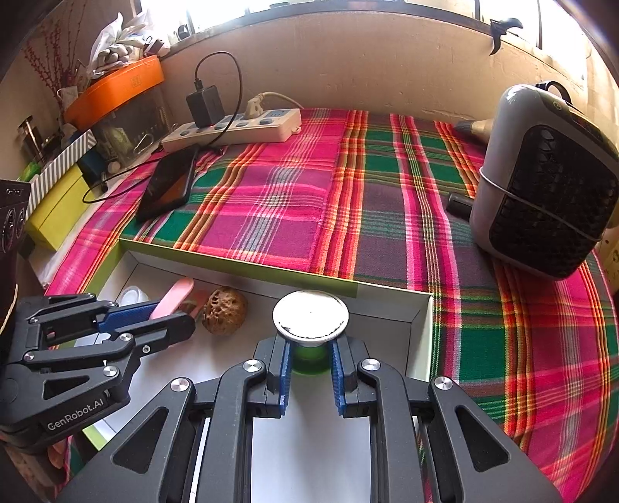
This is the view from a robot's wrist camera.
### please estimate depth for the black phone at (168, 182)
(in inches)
Close to 10.0 in.

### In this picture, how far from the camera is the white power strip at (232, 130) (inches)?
Looks like 11.5 in.

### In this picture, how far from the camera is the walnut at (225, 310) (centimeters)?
12.4 cm or so.

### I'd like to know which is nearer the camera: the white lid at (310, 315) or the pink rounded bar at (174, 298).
Closer: the white lid

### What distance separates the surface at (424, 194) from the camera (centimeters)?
The camera is 19.7 cm from the surface at (424, 194).

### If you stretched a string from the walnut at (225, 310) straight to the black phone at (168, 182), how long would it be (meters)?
That's roughly 0.224 m.

